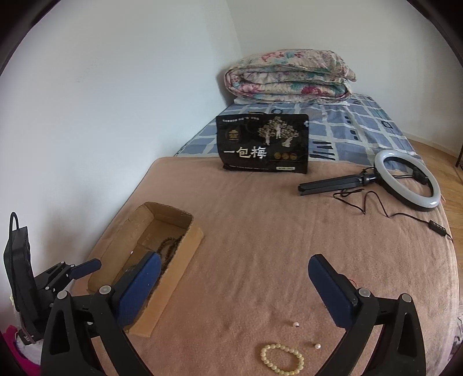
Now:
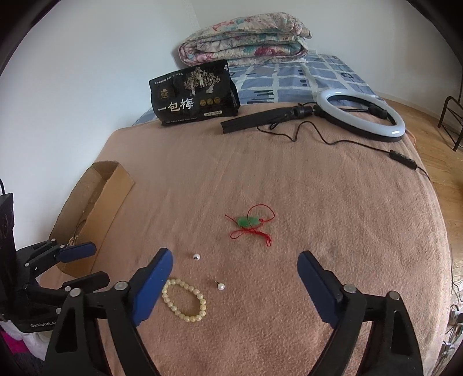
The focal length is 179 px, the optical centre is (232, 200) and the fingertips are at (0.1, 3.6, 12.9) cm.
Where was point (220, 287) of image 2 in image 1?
[317, 346]
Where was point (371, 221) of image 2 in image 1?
[414, 287]
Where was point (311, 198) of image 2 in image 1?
[379, 271]
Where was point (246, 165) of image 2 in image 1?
[329, 237]
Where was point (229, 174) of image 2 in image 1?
[315, 245]
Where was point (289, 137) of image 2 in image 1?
[360, 209]
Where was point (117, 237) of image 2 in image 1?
[194, 297]
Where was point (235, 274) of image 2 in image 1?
[328, 335]
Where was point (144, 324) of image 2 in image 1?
out of view
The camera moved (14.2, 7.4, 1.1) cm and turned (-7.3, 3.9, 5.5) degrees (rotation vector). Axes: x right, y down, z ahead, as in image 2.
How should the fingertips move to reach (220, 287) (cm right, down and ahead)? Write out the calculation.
In image 1: (317, 346)
Lens distortion: too large to triangulate
Depth by eye ≈ 19.2 cm
Right of the camera ≈ -1.4 cm
Down from the camera ≈ 10.1 cm
Offset = (right, down, depth) - fingertips = (-1.4, 10.1, 19.2) - (0.1, 3.6, 12.9) = (-1.5, 6.5, 6.3) cm
Would closing now pinch that exact spot? no
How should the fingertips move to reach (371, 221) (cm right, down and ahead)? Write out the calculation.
In image 1: (414, 287)
Lens distortion: too large to triangulate
Depth by eye ≈ 18.8 cm
Right of the camera ≈ 19.1 cm
Down from the camera ≈ 2.8 cm
Offset = (right, down, depth) - fingertips = (19.1, 2.8, 18.8) - (0.1, 3.6, 12.9) = (19.0, -0.8, 5.9) cm
Would closing now pinch that exact spot? no
